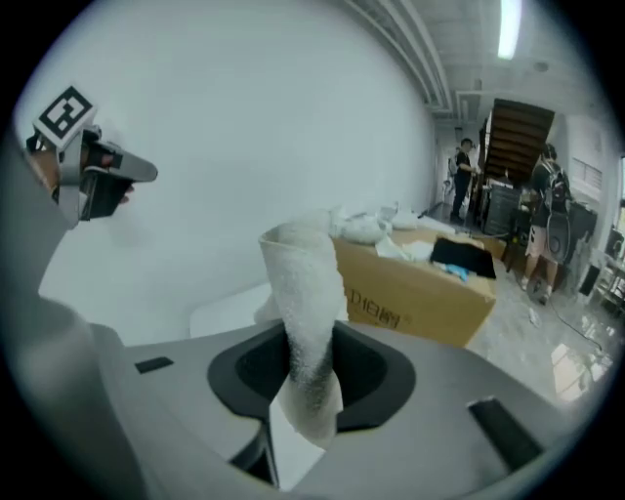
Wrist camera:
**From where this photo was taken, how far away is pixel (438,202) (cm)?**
Around 375.3 cm.

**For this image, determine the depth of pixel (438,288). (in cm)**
Around 36.1 cm.

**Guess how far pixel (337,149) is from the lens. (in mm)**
Around 805 mm.

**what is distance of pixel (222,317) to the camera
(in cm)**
Around 46.9 cm.

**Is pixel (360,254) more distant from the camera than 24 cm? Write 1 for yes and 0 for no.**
1

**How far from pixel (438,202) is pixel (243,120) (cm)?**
Around 549.7 cm.

